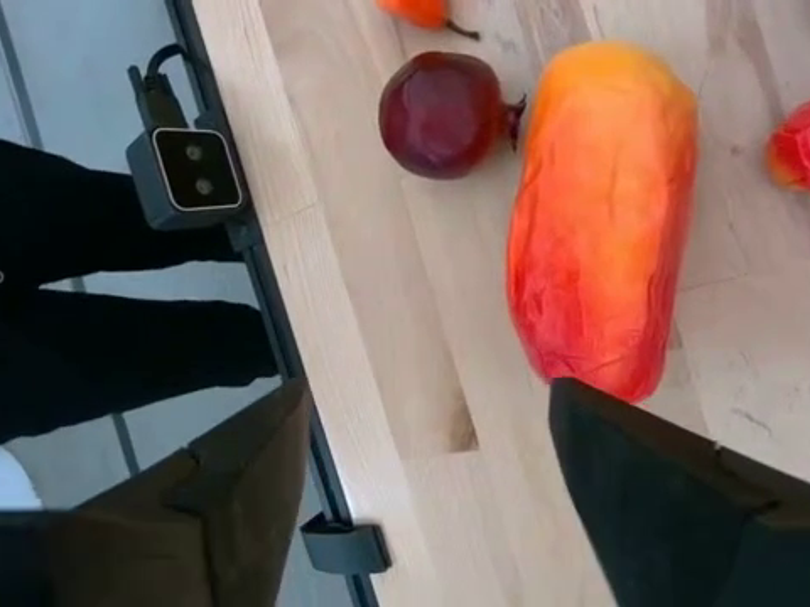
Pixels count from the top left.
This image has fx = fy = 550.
Reading the image from right to left, which do you come to first, the dark red ball or the long orange-red fruit at <601, 220>?
(a) the long orange-red fruit
(b) the dark red ball
Answer: (a) the long orange-red fruit
Scanning the photo from the right edge inward, does the dark red ball show up later than the long orange-red fruit at <601, 220>?
(a) no
(b) yes
Answer: (b) yes
